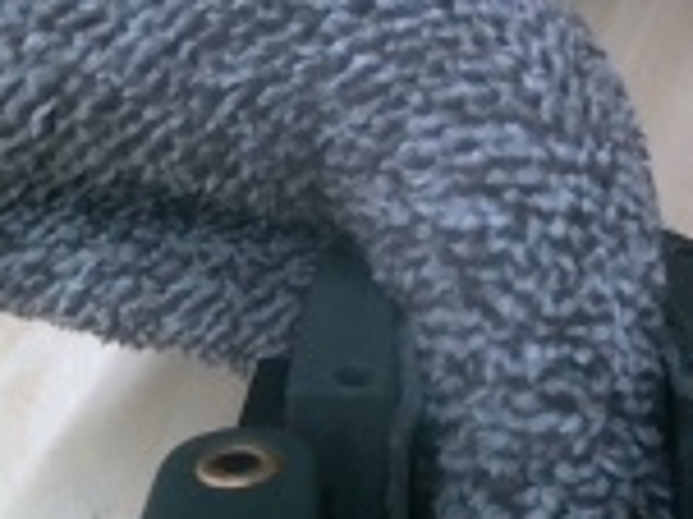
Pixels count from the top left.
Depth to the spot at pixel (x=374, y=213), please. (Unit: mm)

84 mm

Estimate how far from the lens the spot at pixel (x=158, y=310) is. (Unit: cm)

10.2 cm

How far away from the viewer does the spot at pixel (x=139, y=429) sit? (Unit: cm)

18.4 cm

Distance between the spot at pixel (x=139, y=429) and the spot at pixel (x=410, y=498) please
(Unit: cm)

11.4 cm

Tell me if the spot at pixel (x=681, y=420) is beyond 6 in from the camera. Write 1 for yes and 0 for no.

0

